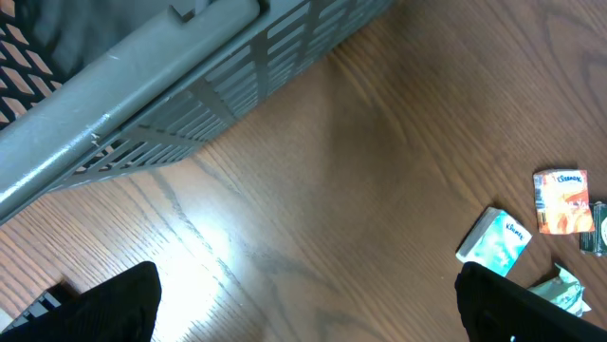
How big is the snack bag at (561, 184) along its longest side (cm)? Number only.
7
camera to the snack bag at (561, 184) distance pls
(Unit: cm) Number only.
35
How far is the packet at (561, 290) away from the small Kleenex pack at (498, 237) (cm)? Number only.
10
